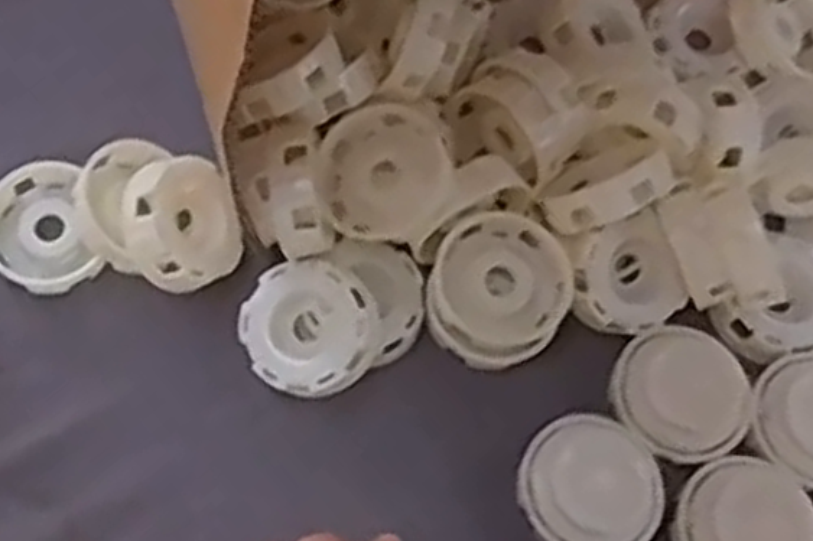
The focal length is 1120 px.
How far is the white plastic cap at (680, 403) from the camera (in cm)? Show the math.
Endpoints: (608, 395), (753, 395)
Actual span ≈ 7.0 cm
Span in the image = 753 − 608 = 145 px
Distance = focal length × actual span / span in the image = 1120 × 7.0 / 145 = 54.1 cm
